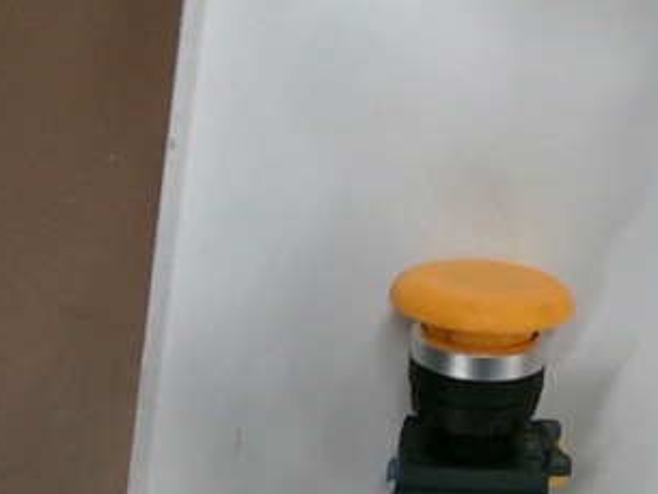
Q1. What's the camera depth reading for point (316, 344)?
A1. About 20.2 centimetres

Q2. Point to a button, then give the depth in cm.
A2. (477, 385), 18.0 centimetres

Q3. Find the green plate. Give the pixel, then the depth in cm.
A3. I don't see the green plate anywhere in the frame.

